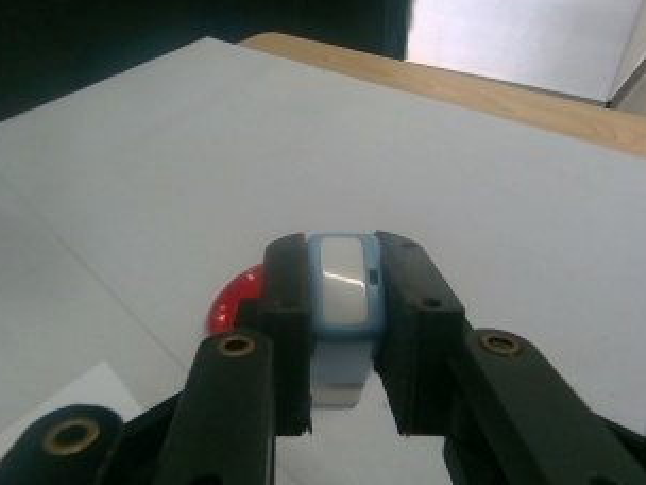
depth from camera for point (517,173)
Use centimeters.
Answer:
about 31.4 cm
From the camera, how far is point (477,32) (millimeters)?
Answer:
about 1591 mm
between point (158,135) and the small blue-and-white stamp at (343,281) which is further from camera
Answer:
point (158,135)
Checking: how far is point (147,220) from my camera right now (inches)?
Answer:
about 12.1 in
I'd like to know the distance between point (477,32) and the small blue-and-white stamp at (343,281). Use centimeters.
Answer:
about 174.2 cm
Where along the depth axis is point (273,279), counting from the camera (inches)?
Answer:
about 3.3 in
